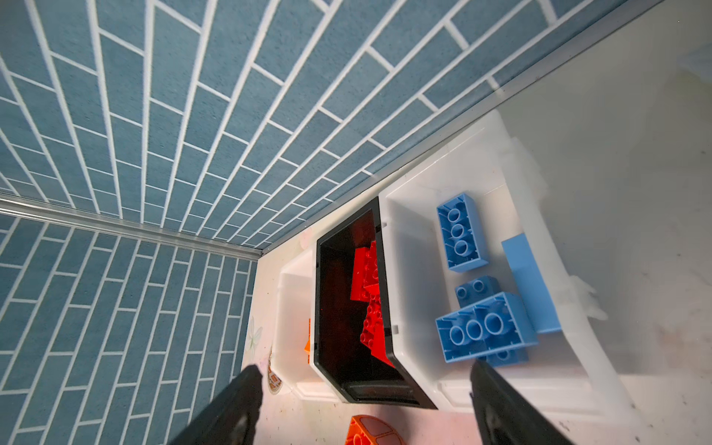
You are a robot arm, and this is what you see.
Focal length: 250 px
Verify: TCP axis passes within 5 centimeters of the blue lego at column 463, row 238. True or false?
false
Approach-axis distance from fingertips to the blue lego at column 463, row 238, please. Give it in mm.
145 millimeters
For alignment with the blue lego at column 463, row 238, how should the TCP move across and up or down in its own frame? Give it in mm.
right 96 millimeters, down 23 millimeters
